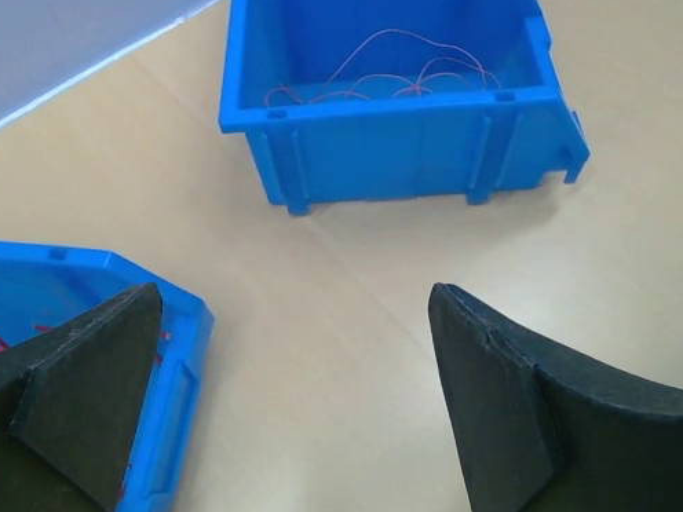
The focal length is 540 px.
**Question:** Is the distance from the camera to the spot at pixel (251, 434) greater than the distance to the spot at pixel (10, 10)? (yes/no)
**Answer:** No.

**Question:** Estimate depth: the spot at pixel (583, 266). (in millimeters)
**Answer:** 384

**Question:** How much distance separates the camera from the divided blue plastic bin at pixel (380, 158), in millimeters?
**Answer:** 365

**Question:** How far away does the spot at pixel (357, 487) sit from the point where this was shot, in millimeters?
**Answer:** 326

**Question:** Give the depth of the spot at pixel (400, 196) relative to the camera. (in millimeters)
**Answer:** 411

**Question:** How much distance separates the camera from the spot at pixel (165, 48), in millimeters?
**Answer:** 516

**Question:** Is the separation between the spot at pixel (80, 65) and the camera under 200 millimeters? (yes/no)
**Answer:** No.

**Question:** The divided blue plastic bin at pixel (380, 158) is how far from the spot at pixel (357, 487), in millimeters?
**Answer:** 208

